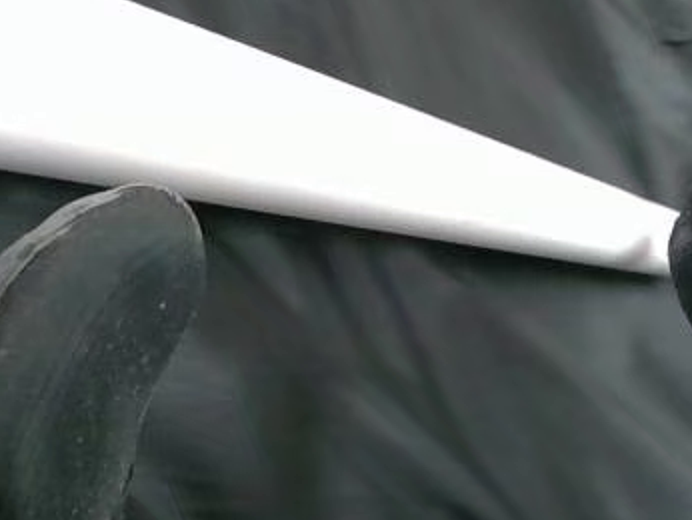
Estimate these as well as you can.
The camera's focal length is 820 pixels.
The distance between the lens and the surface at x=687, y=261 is 96 mm.
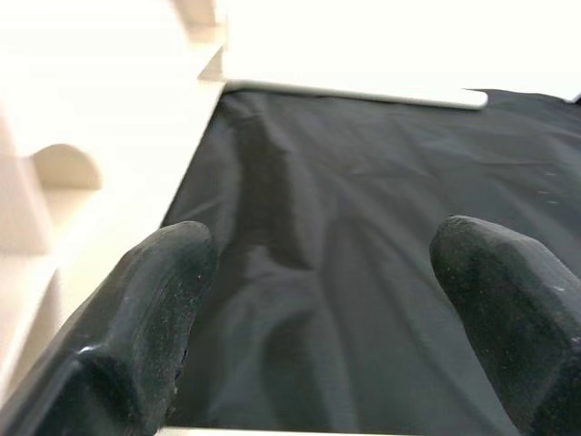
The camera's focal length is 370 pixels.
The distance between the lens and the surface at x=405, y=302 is 230 mm.
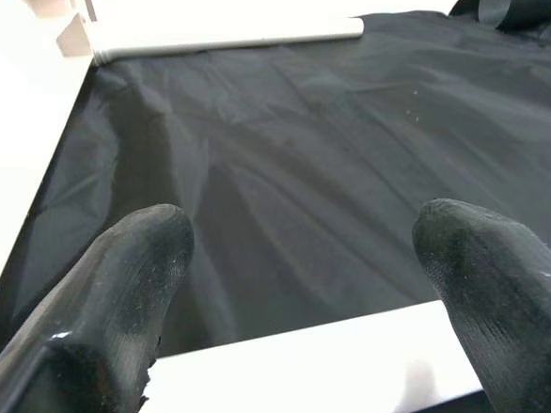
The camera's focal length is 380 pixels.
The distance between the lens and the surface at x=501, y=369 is 69 mm.
